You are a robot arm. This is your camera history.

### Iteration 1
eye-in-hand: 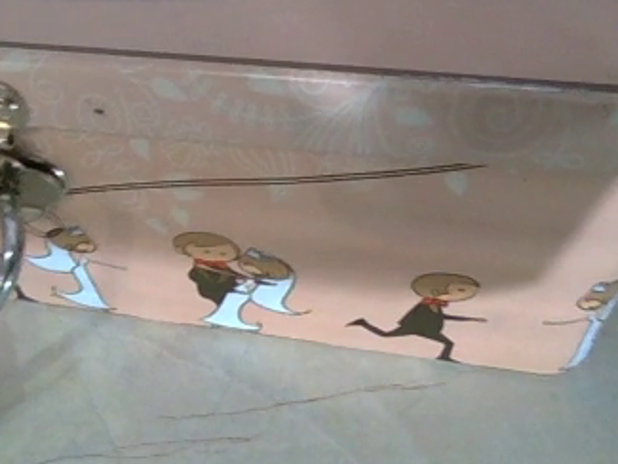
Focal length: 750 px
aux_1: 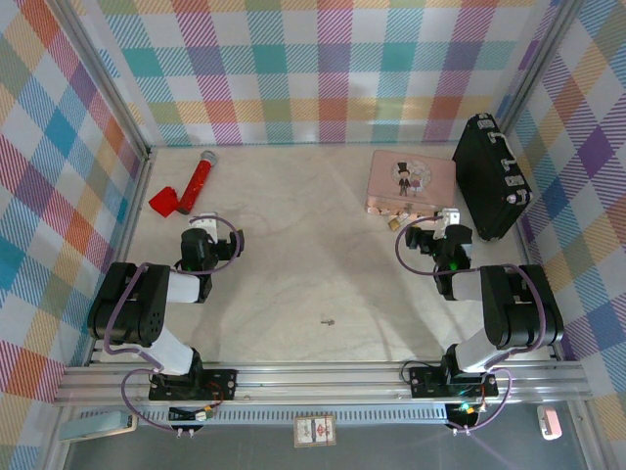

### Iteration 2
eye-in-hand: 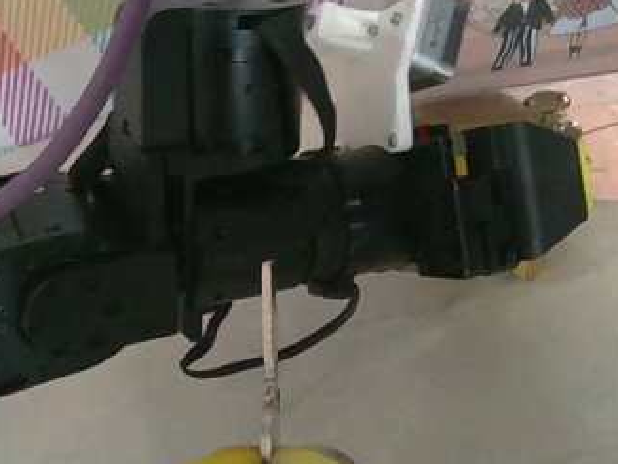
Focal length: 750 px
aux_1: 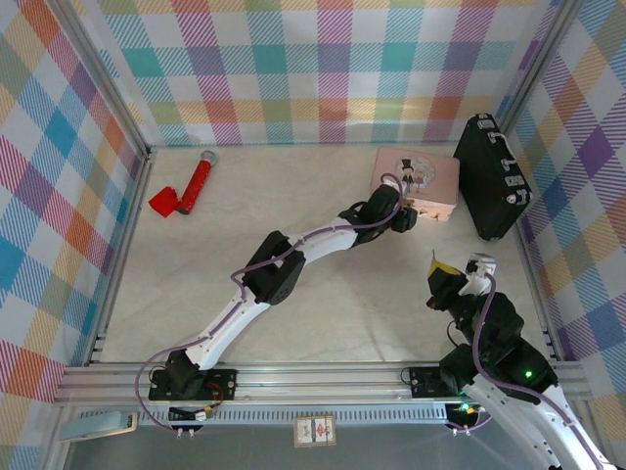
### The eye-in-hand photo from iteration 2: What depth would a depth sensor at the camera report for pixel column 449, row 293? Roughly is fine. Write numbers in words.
forty-two centimetres

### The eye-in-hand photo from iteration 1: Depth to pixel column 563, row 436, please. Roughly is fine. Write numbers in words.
sixteen centimetres

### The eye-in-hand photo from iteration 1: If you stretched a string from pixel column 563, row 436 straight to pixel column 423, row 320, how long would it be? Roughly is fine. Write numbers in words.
four centimetres

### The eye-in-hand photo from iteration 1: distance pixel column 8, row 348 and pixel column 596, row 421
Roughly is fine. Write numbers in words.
fourteen centimetres

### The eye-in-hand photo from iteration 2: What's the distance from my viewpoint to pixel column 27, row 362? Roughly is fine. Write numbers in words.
twenty-five centimetres

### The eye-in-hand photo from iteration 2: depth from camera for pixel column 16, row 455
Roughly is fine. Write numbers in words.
forty-eight centimetres

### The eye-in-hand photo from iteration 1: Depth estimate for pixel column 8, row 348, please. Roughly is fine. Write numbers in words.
eighteen centimetres

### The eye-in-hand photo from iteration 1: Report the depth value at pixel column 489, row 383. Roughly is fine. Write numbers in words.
seventeen centimetres

